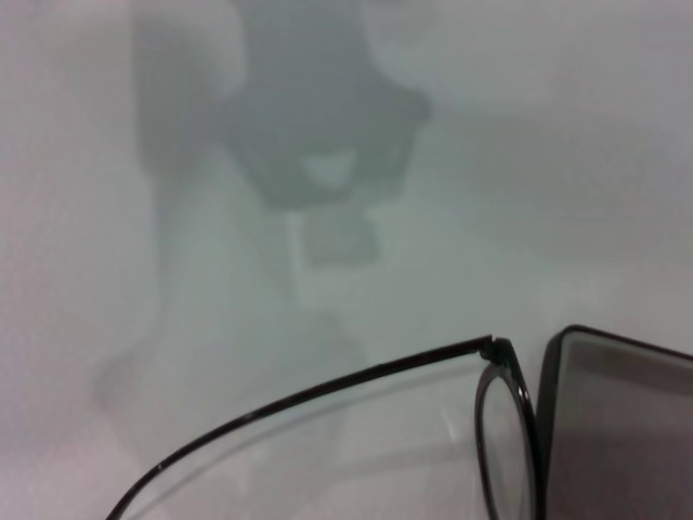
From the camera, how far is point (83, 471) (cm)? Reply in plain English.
I'd say 22.6 cm.
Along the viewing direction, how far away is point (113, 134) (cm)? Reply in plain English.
Roughly 26.7 cm.
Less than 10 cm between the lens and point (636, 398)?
No.
